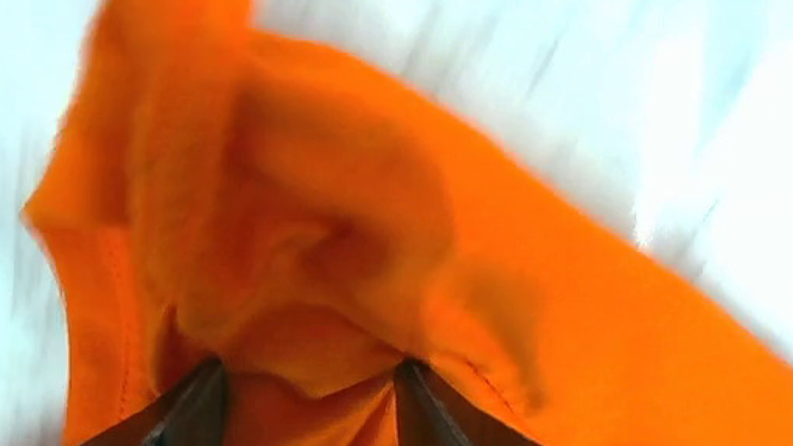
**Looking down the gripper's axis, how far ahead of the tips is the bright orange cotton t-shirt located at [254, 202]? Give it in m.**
0.014 m

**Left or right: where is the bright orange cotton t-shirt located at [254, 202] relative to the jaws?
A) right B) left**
B

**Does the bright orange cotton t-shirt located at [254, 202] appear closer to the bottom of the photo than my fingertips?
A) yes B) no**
B

